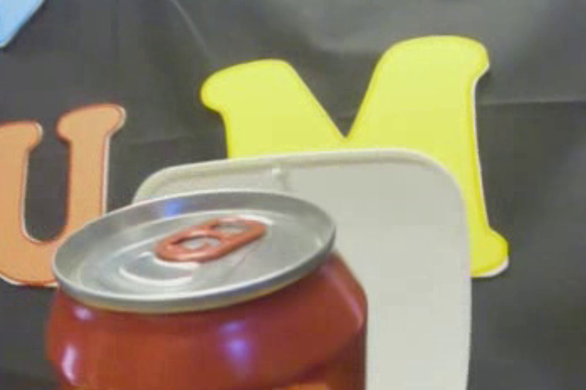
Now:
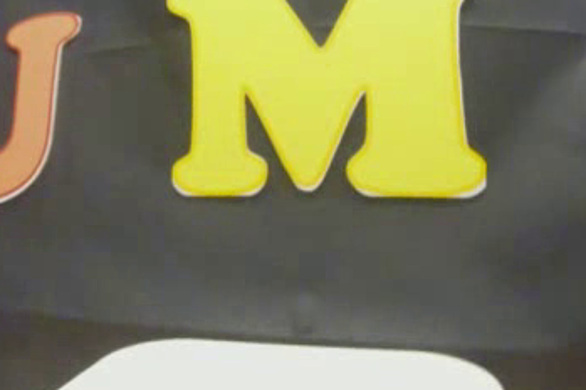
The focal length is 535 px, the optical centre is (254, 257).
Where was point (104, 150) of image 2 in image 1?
hidden
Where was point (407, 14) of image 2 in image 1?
[425, 101]
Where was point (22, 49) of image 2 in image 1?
[73, 140]
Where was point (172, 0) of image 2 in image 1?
[206, 94]
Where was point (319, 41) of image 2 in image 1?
[344, 131]
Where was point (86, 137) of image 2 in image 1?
hidden
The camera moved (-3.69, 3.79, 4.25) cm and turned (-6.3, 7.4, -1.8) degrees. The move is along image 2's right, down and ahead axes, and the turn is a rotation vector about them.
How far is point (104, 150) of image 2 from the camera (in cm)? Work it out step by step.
Match in image 1: hidden, so can't triangulate
Depth by eye ≈ 63.1 cm
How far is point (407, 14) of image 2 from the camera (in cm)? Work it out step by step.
Match in image 1: (425, 101)
Lens distortion: too large to triangulate
Depth by eye ≈ 50.8 cm
